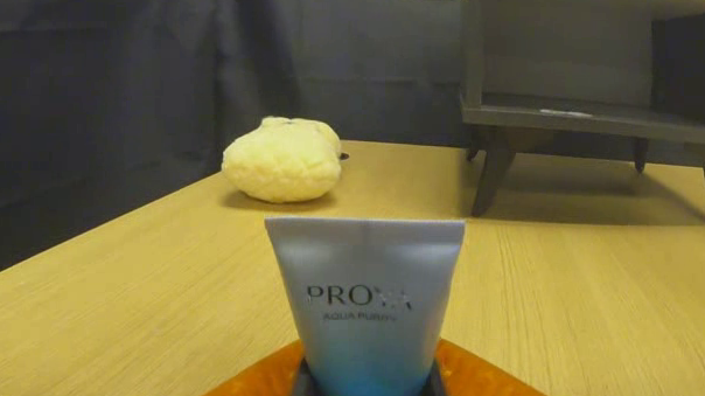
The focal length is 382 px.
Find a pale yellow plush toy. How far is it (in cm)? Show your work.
Location: (283, 159)
Opposite edges: (223, 156), (342, 165)
Size in pixels = √((342 − 223)² + (165 − 156)²) = 119 px
Real size ≈ 13.4 cm
Distance = focal length × real size ÷ size in pixels = 382 × 13.4 ÷ 119 = 43.0 cm
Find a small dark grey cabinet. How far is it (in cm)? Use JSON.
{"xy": [588, 33], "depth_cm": 51.1}
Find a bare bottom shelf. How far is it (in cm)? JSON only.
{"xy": [600, 117], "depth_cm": 34.1}
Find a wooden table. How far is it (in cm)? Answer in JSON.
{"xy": [635, 325], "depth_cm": 18.8}
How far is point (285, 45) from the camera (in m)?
0.865
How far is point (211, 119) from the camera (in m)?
0.893
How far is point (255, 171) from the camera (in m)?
0.395
